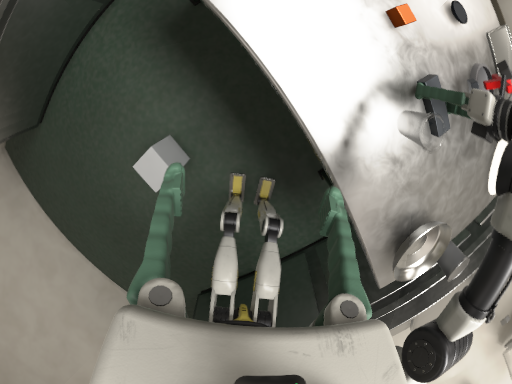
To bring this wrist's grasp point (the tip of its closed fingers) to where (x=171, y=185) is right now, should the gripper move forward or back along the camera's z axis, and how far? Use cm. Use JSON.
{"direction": "back", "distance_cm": 4.3}

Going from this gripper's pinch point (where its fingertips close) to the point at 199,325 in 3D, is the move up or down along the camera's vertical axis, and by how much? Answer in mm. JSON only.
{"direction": "down", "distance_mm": 41}

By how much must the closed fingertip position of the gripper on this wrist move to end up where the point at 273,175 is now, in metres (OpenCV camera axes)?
(0.122, -0.112, 1.198)

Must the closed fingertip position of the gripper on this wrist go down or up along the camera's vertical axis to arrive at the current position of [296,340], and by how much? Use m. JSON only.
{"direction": "down", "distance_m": 0.046}

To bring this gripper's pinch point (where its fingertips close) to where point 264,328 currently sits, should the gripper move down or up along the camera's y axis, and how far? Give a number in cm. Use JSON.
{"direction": "down", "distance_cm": 4.5}

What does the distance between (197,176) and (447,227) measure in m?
1.415

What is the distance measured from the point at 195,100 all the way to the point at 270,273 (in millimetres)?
1073

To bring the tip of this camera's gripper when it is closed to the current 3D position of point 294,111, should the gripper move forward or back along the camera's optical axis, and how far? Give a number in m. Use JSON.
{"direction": "forward", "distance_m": 0.138}

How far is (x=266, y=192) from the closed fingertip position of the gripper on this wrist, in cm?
121.4

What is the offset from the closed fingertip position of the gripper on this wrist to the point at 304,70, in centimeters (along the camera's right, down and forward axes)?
(8.1, -19.8, 10.2)

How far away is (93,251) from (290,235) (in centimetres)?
240.3

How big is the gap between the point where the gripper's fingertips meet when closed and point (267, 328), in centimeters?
13.3

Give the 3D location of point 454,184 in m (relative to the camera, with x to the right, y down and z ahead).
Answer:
(0.584, -0.022, 0.376)

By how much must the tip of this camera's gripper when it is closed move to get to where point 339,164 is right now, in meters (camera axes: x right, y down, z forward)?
(0.162, -0.051, 0.182)

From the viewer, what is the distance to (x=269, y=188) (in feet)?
4.536

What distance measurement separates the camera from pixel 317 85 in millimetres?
290

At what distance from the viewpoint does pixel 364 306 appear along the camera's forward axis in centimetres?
7.2

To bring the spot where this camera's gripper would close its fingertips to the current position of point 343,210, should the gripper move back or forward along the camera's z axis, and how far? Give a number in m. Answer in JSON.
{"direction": "back", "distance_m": 0.030}

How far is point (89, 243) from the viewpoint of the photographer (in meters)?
1.789

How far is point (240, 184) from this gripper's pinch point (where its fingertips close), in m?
1.195
